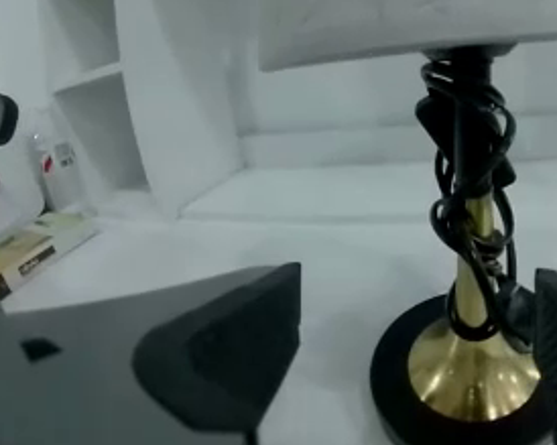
Question: What is the depth separation between point <464, 267> and point <318, 395>, the farther of the two? Use a full sentence.
Answer: Relative to the camera, point <318, 395> is deeper than point <464, 267> by 9 cm.

Question: how far is point <464, 267> from point <318, 395> in real life
Use a full sentence.
Answer: The direct distance between point <318, 395> and point <464, 267> works out to 15 cm.

Question: Answer this for the image: point <425, 389> closer to the camera than point <452, 151>?
Answer: No

Question: is point <501, 299> behind point <399, 76> depth-wise
Answer: No

Question: distance from point <452, 151> to point <501, 299>? Use a full sentence.
Answer: Point <501, 299> lies at a distance from point <452, 151> of about 8 cm.

